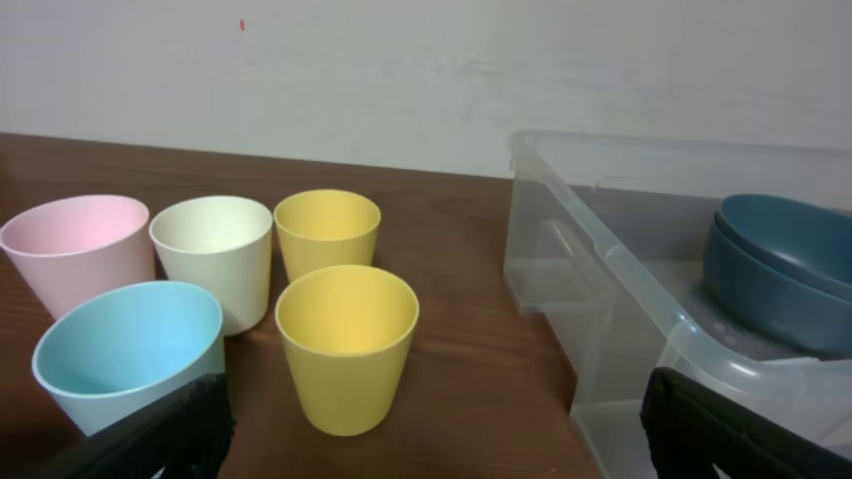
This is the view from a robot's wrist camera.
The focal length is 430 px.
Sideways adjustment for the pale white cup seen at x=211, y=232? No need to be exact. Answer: 6 inches to the left
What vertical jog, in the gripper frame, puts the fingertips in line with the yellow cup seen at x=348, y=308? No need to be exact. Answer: 3 inches down
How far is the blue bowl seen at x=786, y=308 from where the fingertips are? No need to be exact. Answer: approx. 15 inches
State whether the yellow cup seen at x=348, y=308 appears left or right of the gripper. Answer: left
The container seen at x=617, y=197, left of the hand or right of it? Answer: right
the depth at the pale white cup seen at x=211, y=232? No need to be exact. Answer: approx. 13 inches
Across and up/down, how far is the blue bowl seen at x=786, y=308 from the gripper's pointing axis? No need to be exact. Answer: 11 inches to the right, 5 inches down
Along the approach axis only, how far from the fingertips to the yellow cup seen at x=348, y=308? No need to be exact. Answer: approx. 6 inches
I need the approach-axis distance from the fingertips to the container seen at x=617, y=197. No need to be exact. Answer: approx. 12 inches
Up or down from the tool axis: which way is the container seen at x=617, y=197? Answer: down
